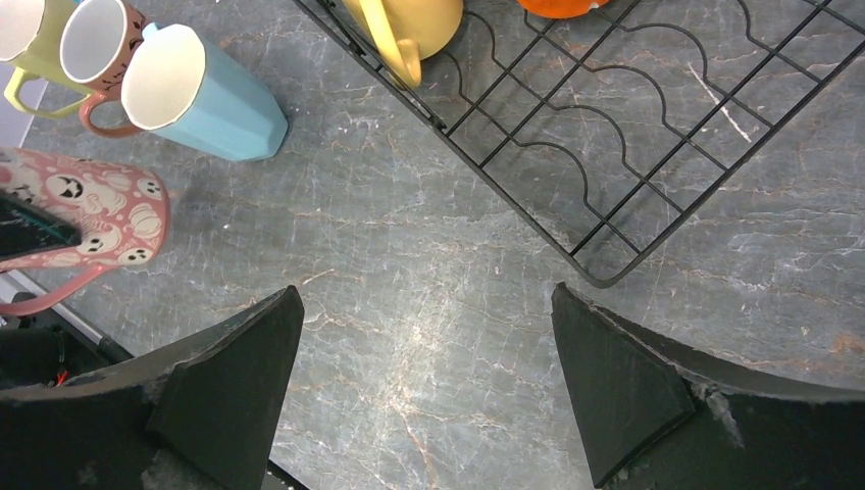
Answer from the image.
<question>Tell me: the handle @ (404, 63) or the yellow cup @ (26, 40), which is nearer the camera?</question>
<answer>The handle.</answer>
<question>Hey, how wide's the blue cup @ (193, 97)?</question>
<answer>About 75 mm.</answer>
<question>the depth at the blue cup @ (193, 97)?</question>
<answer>About 308 mm.</answer>
